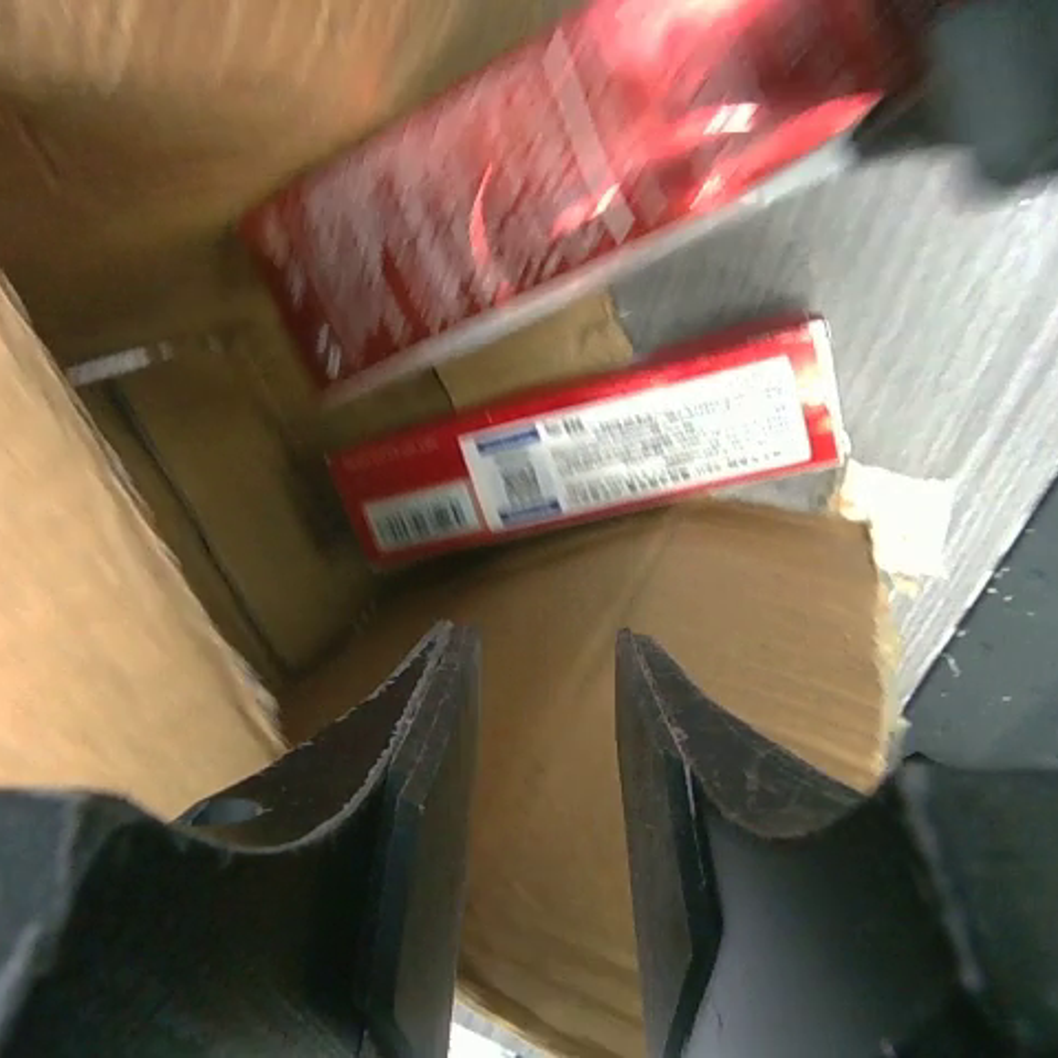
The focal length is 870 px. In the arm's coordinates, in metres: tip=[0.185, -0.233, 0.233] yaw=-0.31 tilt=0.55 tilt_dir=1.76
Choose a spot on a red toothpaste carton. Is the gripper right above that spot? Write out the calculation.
Red toothpaste carton: at (730, 408)
Where the gripper would land: (685, 408)
Gap right in the image ≈ 0.015 m
Gap up in the image ≈ 0.000 m
Image right, in the arm's axes = (cos(yaw), sin(yaw)) = (cos(-0.31), sin(-0.31)) = (0.952, -0.305)
Image up, in the arm's axes = (-sin(yaw), cos(yaw)) = (0.305, 0.952)
Move = gap right * image right + gap up * image up = 0.015 * (0.952, -0.305) + 0.000 * (0.305, 0.952) = (0.014, -0.005) m
New position = tip + move = (0.185, -0.233) + (0.014, -0.005) = (0.199, -0.238) m
Distance to move = sqrt(0.014^2 + (-0.005)^2) = 0.015 m
Lined up (within 0.02 m)? 0.015 < 0.02, so yes
